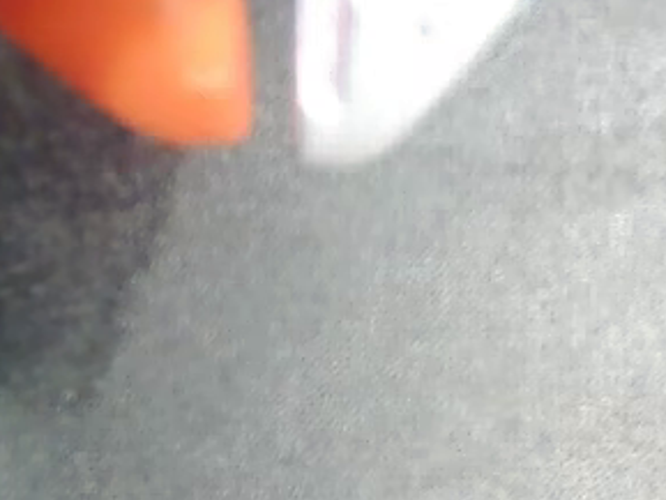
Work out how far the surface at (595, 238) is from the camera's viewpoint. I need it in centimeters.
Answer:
It's about 13.0 centimeters away.
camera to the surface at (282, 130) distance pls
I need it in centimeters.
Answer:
Looks like 13.1 centimeters.
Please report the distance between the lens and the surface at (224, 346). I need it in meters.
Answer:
Depth: 0.127 meters.
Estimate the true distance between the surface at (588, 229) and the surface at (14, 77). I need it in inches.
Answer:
About 2.0 inches apart.
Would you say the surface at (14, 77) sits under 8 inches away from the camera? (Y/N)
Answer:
Y
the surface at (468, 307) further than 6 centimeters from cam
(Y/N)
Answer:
Y
